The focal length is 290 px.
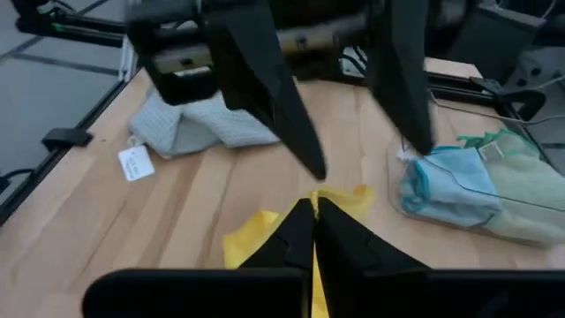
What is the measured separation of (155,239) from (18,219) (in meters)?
0.16

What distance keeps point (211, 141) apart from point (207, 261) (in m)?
0.18

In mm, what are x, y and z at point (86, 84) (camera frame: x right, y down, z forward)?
(-349, -135, 502)

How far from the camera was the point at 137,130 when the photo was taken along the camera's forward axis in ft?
1.35

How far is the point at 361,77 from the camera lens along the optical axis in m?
0.58

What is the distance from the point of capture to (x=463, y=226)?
37.8 cm

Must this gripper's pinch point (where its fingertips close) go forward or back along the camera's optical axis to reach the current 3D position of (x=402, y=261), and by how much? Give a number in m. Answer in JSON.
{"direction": "back", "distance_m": 0.049}

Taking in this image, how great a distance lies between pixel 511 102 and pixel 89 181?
76.3 centimetres

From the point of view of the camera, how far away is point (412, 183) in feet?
1.27

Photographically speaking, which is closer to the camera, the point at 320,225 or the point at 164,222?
the point at 320,225

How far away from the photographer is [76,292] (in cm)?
28.0

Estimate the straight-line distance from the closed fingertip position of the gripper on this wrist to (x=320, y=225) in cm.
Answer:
2.4

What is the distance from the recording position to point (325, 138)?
1.555 ft

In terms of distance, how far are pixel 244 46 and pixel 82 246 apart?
0.31 meters

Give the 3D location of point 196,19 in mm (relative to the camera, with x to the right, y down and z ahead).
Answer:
(-40, -64, 129)

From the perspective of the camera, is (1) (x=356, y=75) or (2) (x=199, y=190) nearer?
(2) (x=199, y=190)

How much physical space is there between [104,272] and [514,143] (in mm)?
565

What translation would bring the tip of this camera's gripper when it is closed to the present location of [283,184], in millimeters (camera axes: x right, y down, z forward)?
(-10, 14, 291)

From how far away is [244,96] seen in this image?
0.509 feet

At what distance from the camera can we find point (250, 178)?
401mm

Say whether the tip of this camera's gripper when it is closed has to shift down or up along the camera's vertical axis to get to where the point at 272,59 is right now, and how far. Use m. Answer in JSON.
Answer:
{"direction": "up", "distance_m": 0.063}

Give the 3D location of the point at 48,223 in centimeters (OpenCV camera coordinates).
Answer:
(-26.9, 7.2, 32.4)

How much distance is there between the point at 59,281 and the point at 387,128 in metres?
0.50

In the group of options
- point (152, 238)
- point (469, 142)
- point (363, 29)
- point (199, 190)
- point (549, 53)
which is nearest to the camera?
point (363, 29)

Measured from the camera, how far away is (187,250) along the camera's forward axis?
1.056 feet

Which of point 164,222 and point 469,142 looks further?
point 469,142

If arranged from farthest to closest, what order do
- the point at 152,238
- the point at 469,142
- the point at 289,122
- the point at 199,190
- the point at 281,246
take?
the point at 469,142, the point at 199,190, the point at 152,238, the point at 289,122, the point at 281,246
